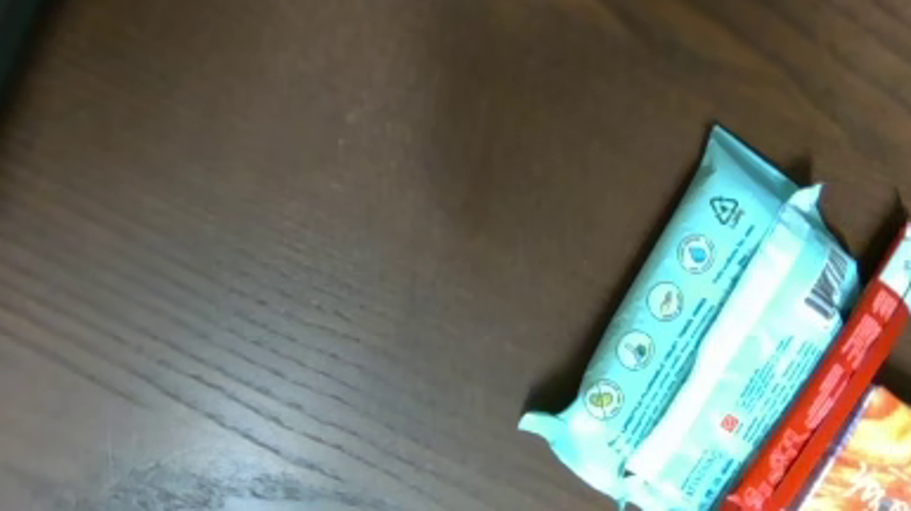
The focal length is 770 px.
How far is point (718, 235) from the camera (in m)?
0.254
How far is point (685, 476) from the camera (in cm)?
25.6
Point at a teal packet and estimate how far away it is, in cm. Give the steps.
Pixel: (725, 327)
Opposite edges: (603, 491), (802, 191)
Span in pixels = √((802 - 603)² + (491 - 191)²) = 360 px
Physical span ≈ 12.2 cm
Distance from the camera = focal length × physical span / span in pixels = 770 × 12.2 / 360 = 26.1 cm
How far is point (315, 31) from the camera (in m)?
0.251
